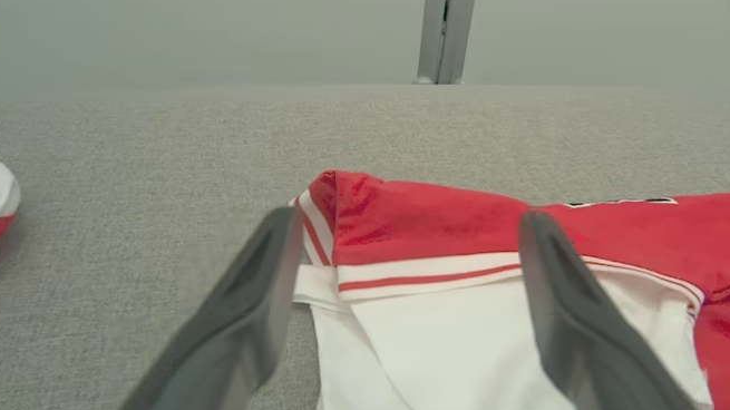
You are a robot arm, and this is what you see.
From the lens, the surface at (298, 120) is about 401 millimeters away.
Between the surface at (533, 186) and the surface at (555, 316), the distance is 268 millimeters.
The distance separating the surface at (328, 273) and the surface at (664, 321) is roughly 144 millimeters.
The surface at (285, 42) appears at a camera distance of 801 millimeters.
